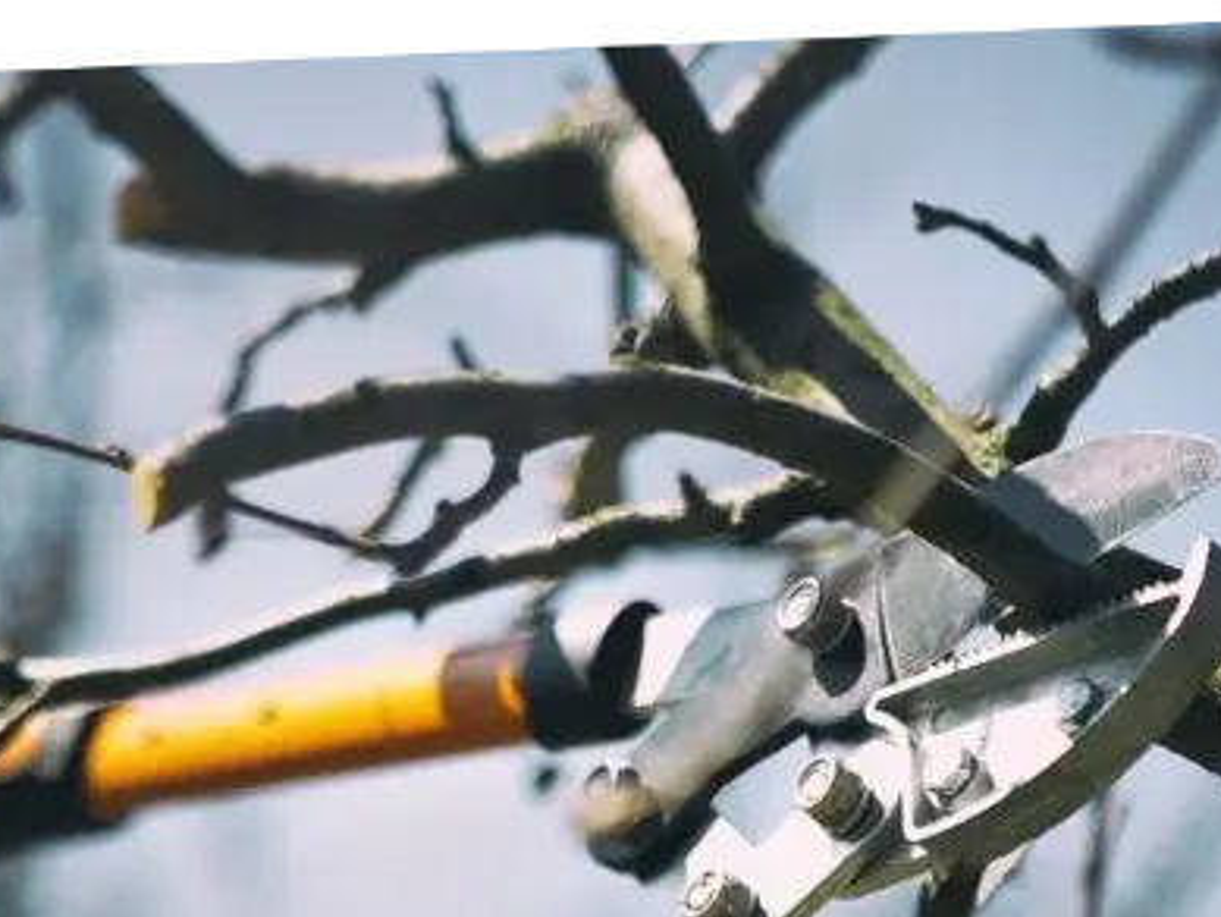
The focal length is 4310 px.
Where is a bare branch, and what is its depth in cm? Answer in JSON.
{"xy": [588, 416], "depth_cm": 91.4}
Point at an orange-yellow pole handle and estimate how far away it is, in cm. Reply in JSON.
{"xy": [127, 761], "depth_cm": 110.4}
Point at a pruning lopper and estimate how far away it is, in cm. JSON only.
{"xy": [397, 711], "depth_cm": 106.9}
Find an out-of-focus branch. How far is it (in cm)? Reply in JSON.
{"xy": [349, 610], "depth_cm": 109.2}
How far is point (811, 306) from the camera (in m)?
1.085
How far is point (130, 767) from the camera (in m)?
1.104
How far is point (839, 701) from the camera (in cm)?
101.5
